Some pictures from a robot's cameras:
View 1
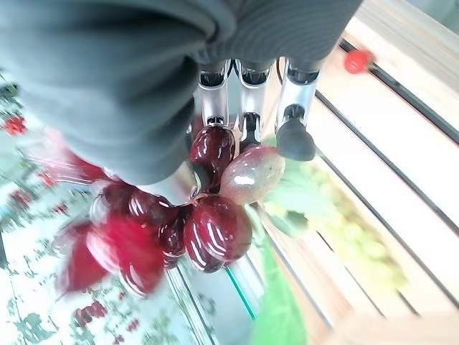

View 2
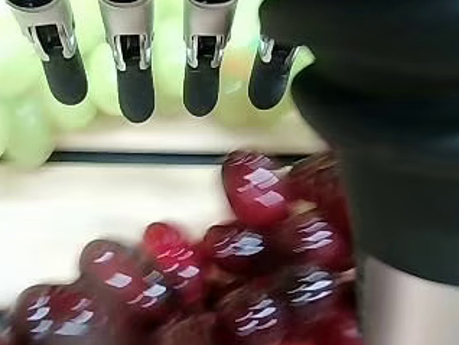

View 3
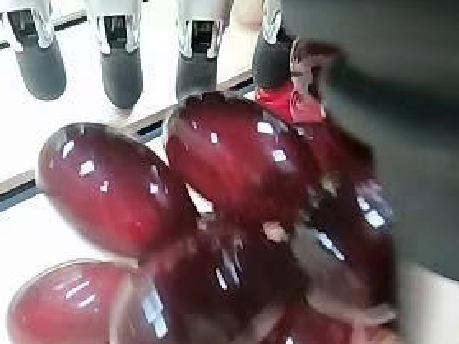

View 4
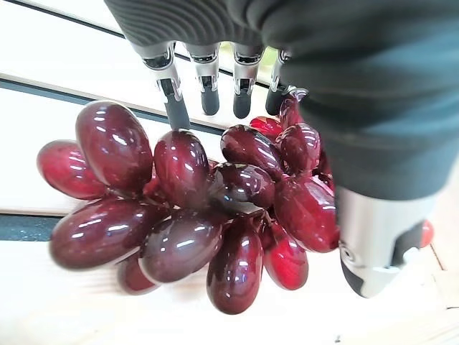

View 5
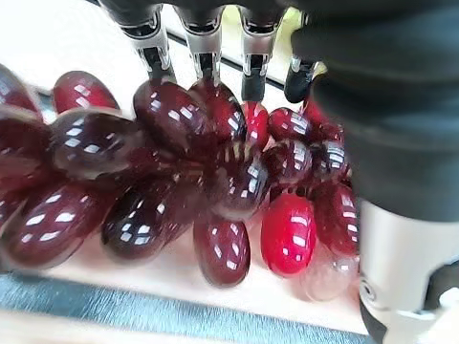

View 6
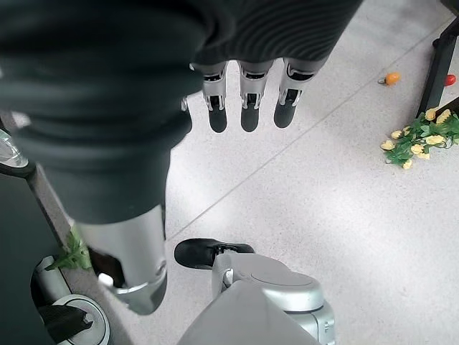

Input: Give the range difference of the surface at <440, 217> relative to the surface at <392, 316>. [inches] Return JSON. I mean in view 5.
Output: {"estimate_in": -0.9}
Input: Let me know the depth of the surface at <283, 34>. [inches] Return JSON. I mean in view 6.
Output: {"estimate_in": 3.1}
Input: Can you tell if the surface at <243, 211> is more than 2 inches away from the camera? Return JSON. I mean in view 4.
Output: {"estimate": true}
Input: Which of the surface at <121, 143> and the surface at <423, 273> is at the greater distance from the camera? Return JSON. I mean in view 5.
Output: {"estimate": "surface at <121, 143>"}
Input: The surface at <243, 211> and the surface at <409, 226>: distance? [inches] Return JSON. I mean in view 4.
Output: {"estimate_in": 2.3}
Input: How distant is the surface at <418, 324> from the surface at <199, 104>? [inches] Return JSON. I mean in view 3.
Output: {"estimate_in": 2.8}
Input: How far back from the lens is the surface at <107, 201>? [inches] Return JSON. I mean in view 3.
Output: {"estimate_in": 4.3}
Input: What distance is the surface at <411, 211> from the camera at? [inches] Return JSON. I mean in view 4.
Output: {"estimate_in": 2.4}
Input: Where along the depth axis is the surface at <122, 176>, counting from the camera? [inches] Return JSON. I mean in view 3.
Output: {"estimate_in": 4.4}
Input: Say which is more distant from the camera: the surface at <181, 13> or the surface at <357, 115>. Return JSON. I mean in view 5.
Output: {"estimate": "surface at <181, 13>"}
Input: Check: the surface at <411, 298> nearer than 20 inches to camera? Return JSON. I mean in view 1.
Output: {"estimate": true}
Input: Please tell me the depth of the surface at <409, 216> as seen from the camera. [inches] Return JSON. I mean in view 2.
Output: {"estimate_in": 2.6}
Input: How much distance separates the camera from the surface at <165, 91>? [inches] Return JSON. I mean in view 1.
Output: {"estimate_in": 2.2}
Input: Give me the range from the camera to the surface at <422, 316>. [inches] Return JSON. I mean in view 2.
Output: {"estimate_in": 2.9}
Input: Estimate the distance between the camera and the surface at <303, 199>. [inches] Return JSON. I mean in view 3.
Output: {"estimate_in": 4.4}
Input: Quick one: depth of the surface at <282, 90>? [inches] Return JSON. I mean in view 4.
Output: {"estimate_in": 6.0}
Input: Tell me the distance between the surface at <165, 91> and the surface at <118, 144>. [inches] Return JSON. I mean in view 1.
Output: {"estimate_in": 0.8}
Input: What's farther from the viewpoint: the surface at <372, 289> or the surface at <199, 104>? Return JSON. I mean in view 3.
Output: {"estimate": "surface at <199, 104>"}
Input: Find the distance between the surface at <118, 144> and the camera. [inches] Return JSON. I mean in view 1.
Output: {"estimate_in": 2.4}
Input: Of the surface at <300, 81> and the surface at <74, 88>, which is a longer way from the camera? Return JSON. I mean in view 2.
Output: {"estimate": "surface at <74, 88>"}
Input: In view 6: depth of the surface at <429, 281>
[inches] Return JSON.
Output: {"estimate_in": 20.1}
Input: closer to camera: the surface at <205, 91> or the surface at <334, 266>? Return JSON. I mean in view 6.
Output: {"estimate": "surface at <205, 91>"}
